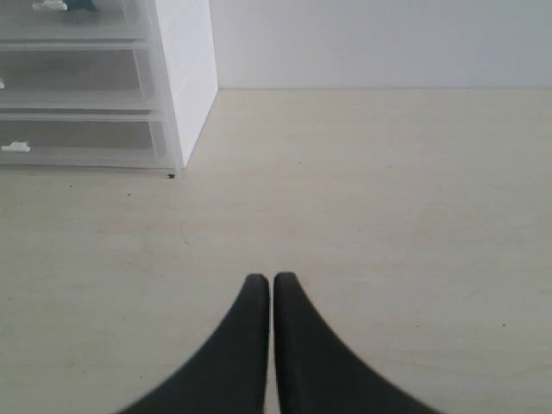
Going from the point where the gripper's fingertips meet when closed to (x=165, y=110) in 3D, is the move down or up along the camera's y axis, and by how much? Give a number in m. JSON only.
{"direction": "up", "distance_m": 0.114}

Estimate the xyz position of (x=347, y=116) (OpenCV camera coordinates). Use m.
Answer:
(0.102, -0.101, 0.599)

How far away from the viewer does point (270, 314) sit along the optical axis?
101 mm

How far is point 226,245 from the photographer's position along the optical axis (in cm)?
39.2

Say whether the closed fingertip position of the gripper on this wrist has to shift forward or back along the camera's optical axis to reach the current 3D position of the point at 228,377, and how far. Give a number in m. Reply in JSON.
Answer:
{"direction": "back", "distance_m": 0.052}

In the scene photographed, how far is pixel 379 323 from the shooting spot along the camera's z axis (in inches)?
12.56

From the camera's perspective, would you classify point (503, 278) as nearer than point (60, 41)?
Yes

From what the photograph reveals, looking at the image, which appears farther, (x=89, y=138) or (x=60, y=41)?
(x=89, y=138)

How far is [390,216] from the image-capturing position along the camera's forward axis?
0.420 metres

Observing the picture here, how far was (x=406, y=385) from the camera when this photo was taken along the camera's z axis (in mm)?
280

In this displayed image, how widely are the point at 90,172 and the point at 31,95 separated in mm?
101

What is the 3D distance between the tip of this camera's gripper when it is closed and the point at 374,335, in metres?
0.217

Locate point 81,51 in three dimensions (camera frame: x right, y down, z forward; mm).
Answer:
(-186, -132, 413)

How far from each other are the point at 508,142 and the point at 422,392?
369 mm

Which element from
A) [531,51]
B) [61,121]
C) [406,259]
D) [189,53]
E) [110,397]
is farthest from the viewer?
[531,51]

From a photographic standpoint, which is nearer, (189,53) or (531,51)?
(189,53)

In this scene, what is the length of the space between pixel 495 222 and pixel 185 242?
0.293 metres

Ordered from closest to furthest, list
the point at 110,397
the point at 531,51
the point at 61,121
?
1. the point at 110,397
2. the point at 61,121
3. the point at 531,51

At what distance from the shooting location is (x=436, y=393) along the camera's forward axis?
0.901 ft

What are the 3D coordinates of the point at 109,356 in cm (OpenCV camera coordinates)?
(-11.6, 11.8, 30.2)

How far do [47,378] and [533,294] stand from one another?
0.363 meters

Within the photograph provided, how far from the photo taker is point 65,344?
31.2cm

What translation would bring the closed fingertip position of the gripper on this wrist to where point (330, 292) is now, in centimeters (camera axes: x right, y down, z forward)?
(4.6, 5.2, 22.3)

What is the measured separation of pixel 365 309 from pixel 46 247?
29.2cm

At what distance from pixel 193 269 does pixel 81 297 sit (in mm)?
91

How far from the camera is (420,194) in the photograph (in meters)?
0.448

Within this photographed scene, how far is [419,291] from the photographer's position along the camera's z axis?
1.123 ft
